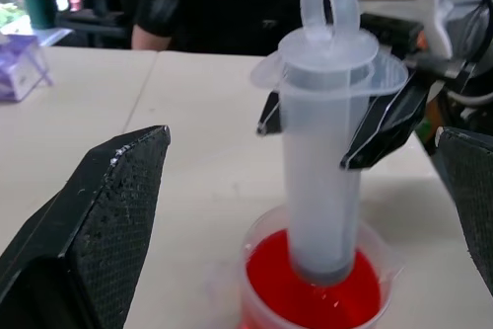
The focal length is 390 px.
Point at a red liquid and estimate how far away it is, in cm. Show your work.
Location: (276, 275)
Edges: (247, 265), (380, 302)
Size in pixels = √((380 - 247)² + (302 - 265)²) = 138 px
True size ≈ 7.6 cm
Depth = focal length · true size / size in pixels = 390 · 7.6 / 138 = 21.5 cm
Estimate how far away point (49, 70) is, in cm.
55.9
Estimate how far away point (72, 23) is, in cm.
100.8
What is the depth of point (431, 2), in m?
0.20
